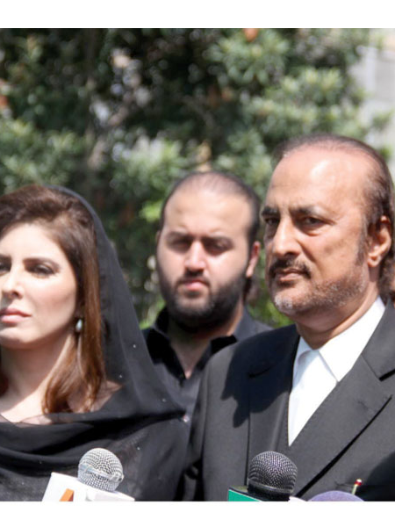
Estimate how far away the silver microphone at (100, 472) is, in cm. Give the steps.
Edge pixels: (76, 474), (124, 474)
Physical span across the line of sight ≈ 14.0 cm
Span in pixels = 124 - 76 = 48 px
Focal length ≈ 830 px
Distance = focal length * physical span / span in pixels = 830 * 14.0 / 48 = 242.1 cm
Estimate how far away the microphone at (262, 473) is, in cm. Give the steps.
Edge pixels: (228, 488), (294, 488)
Physical span across the line of sight ≈ 16.6 cm
Span in pixels = 294 - 228 = 66 px
Distance = focal length * physical span / span in pixels = 830 * 16.6 / 66 = 208.8 cm
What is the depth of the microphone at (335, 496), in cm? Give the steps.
Edge pixels: (307, 501), (363, 500)
Physical span across the line of sight ≈ 14.8 cm
Span in pixels = sqrt((363 - 307)^2 + (501 - 500)^2) = 56 px
Distance = focal length * physical span / span in pixels = 830 * 14.8 / 56 = 219.4 cm
